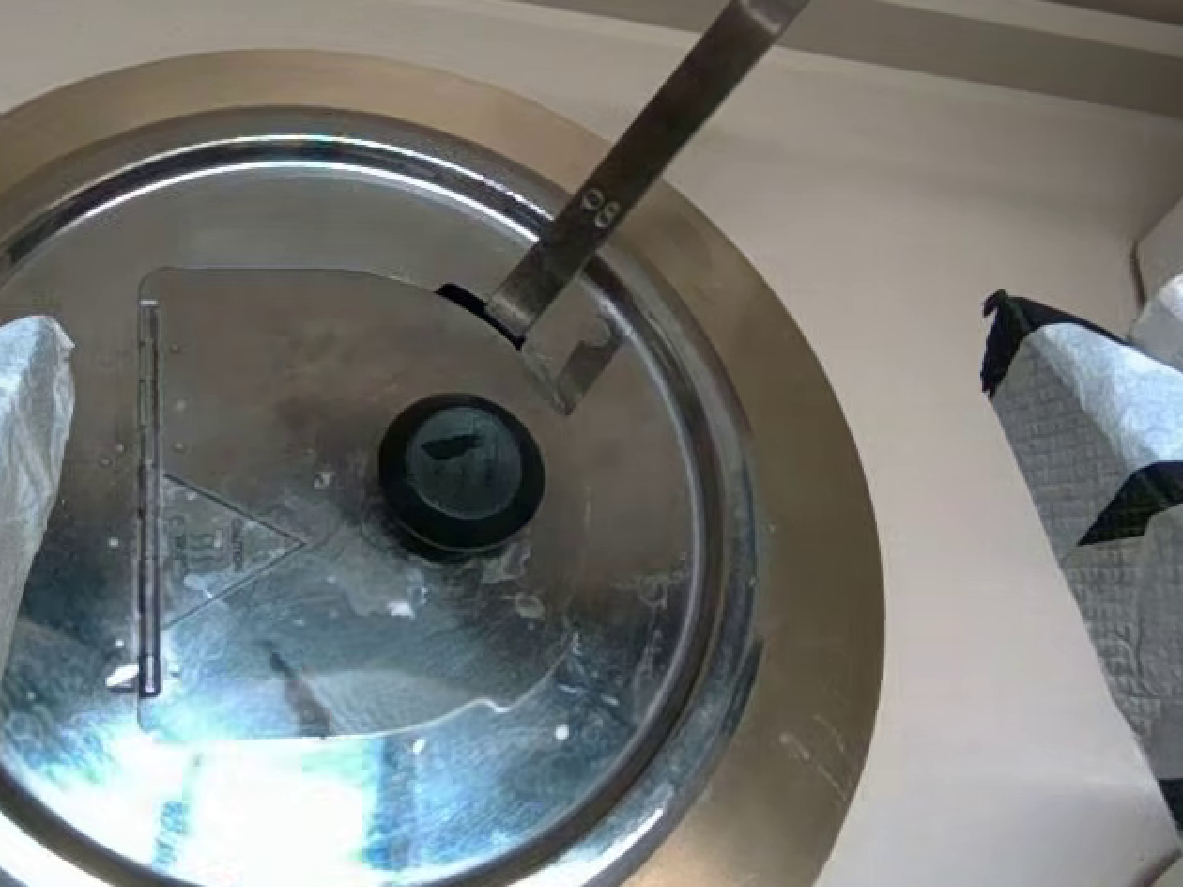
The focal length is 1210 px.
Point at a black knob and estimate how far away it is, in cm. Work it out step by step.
Location: (460, 453)
Endpoints: (380, 474), (543, 474)
Span in the image = 543 - 380 = 163 px
Actual span: about 4.3 cm
Depth = focal length * actual span / span in the image = 1210 * 4.3 / 163 = 31.9 cm
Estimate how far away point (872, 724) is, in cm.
31.2
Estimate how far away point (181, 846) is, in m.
0.272
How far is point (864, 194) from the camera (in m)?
0.408
